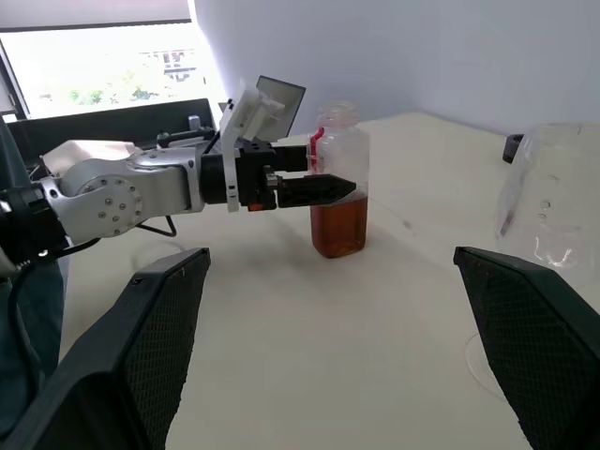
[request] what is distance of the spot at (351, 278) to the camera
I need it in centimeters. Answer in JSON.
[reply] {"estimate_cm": 34.9}
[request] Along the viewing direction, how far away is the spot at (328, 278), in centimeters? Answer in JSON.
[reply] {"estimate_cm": 35.1}
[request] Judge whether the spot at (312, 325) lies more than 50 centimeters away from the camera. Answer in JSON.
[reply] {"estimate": false}
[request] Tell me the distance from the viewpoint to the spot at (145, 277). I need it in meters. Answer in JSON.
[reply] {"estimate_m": 0.075}
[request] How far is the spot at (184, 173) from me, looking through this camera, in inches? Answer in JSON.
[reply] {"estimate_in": 12.6}
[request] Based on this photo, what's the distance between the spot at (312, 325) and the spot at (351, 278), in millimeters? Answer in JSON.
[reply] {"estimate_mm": 70}
